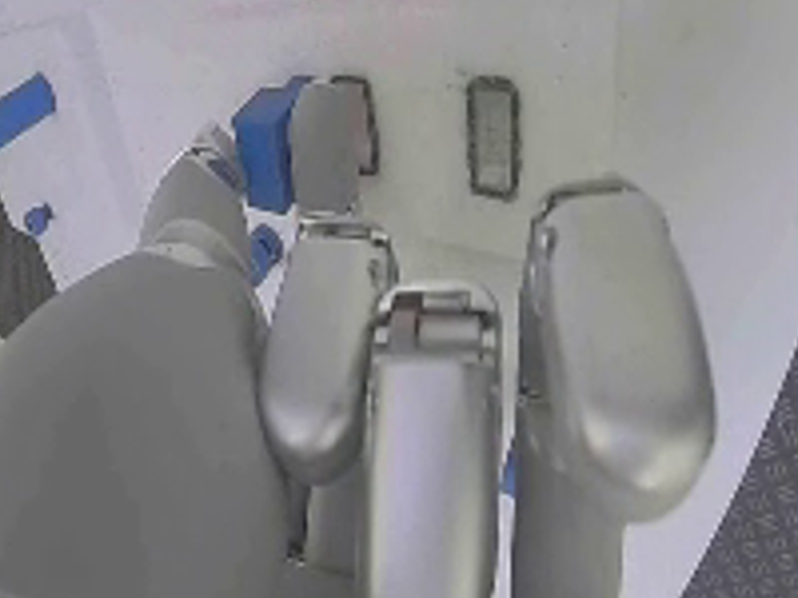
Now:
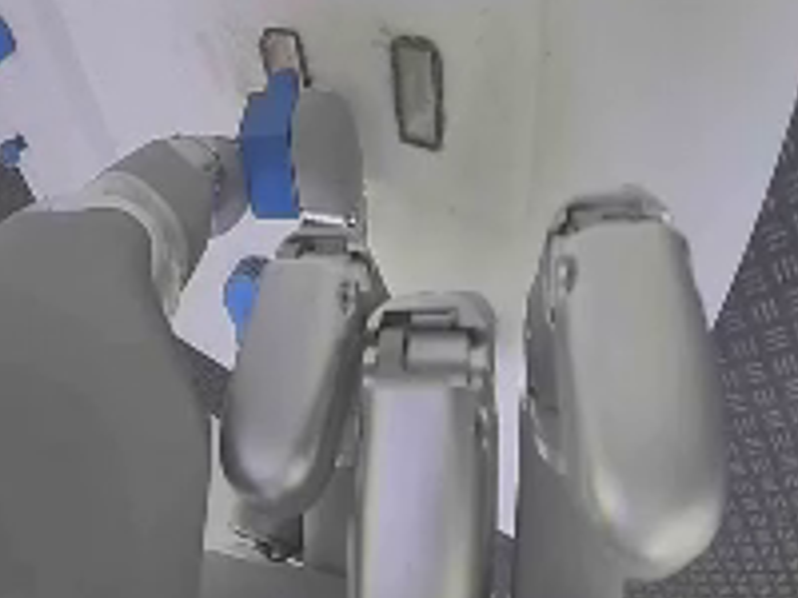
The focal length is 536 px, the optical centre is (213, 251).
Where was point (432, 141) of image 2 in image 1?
[506, 191]
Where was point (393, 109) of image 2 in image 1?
[465, 157]
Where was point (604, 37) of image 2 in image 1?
[676, 70]
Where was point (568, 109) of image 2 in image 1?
[641, 148]
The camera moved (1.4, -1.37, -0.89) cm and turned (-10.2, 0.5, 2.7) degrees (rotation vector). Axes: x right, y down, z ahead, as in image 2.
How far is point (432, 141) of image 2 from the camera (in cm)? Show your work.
Same point in image 1: (506, 191)
Lens distortion: too large to triangulate
Depth by eye ≈ 11.9 cm
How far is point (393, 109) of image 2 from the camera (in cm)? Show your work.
Same point in image 1: (465, 157)
Lens distortion: too large to triangulate
Depth by eye ≈ 12.1 cm
